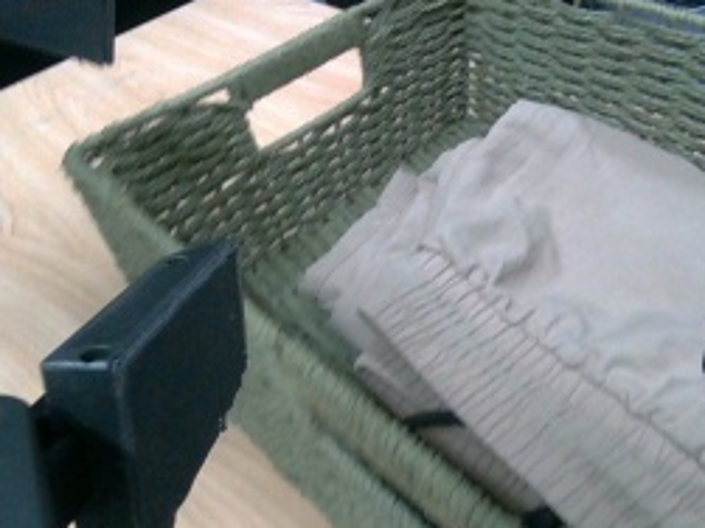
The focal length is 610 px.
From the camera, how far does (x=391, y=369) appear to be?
0.270 meters

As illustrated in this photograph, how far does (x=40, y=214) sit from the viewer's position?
1.435 feet

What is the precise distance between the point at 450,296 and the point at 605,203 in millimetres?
110

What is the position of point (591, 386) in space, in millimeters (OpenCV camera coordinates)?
(95, 49, 236)

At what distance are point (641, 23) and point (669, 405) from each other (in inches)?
7.69

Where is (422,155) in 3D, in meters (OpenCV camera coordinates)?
(0.048, -0.073, 0.410)

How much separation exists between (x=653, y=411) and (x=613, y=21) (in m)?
0.205

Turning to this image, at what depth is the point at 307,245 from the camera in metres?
0.369

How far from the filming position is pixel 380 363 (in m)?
0.273

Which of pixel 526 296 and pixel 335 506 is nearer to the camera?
pixel 335 506

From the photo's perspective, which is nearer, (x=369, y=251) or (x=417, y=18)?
(x=369, y=251)

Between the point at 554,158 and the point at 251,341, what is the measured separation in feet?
0.688

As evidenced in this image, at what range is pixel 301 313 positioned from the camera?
0.336m

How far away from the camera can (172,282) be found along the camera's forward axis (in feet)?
0.259

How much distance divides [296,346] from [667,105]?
0.251 meters

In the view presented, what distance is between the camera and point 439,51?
14.96 inches

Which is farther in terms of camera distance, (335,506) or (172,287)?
(335,506)

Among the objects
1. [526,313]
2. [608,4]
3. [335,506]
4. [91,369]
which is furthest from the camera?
[608,4]

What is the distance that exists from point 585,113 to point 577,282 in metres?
0.117

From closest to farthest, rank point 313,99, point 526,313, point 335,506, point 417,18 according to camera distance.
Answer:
point 335,506, point 526,313, point 417,18, point 313,99

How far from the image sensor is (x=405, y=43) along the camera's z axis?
1.168 ft

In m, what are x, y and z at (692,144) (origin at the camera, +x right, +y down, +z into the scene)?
(0.183, -0.064, 0.309)

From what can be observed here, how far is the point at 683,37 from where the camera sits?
28.4cm
